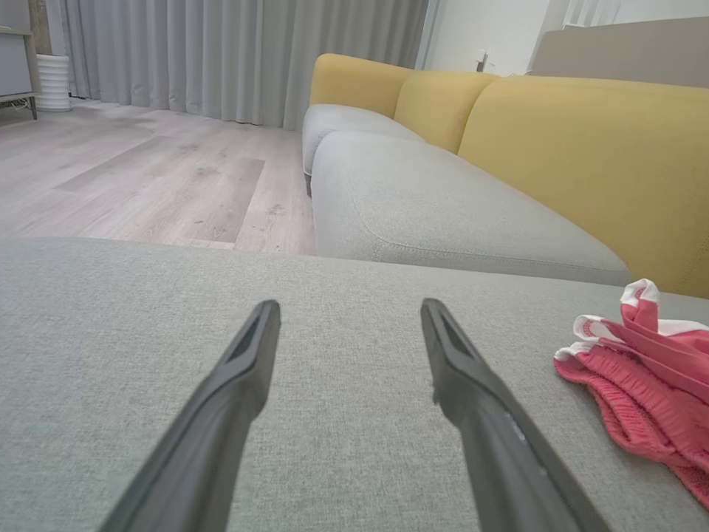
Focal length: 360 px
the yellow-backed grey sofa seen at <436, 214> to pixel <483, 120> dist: 983 millimeters
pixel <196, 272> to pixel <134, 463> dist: 191 millimeters
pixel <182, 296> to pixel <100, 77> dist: 3823 millimeters
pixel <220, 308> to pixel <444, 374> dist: 226 millimeters
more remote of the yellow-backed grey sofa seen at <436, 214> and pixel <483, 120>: pixel <483, 120>
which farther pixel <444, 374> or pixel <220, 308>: pixel <220, 308>
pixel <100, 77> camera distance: 3049 millimeters
